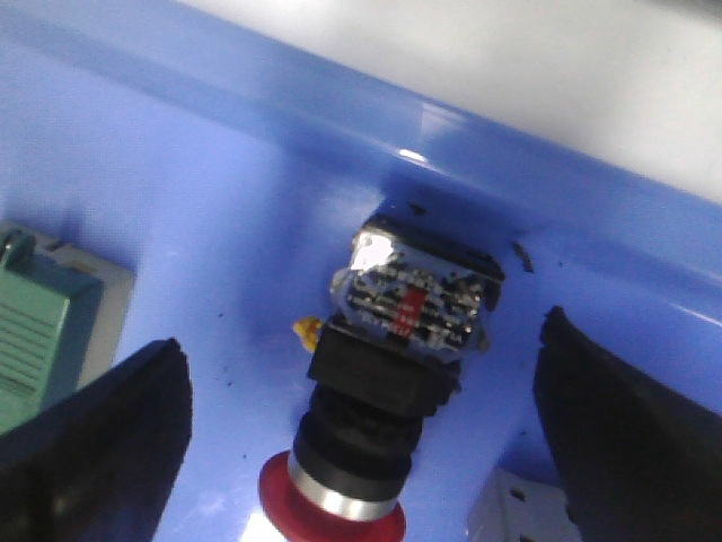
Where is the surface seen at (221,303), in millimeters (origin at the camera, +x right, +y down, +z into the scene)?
(-41, 17, 162)

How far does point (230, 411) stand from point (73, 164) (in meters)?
0.086

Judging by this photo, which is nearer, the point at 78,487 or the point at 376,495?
the point at 78,487

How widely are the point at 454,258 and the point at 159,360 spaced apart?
0.207 feet

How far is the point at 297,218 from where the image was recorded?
15.3cm

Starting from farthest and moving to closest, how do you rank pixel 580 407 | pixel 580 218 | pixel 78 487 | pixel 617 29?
1. pixel 617 29
2. pixel 580 218
3. pixel 580 407
4. pixel 78 487

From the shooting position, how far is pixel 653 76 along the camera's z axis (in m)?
0.138

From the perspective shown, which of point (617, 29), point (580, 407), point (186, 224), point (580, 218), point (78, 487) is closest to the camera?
point (78, 487)

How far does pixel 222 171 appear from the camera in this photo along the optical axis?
155 mm

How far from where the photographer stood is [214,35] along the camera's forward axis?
123mm

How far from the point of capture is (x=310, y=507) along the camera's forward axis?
132 millimetres

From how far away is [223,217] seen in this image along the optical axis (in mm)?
157

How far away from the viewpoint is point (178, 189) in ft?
0.519

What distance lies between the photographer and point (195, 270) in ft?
0.529

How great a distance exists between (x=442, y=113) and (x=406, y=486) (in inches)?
4.22

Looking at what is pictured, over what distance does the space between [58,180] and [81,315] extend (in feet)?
0.149

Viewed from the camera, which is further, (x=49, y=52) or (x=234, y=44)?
(x=49, y=52)

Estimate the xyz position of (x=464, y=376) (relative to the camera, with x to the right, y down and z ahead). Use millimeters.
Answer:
(28, 36, 154)

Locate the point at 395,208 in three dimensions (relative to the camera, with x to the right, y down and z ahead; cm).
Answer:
(0.9, -1.0, 14.8)

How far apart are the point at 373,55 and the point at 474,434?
4.21 inches

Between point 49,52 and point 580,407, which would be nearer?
point 580,407

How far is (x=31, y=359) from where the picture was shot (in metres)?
0.141

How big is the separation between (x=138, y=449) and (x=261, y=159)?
86 mm
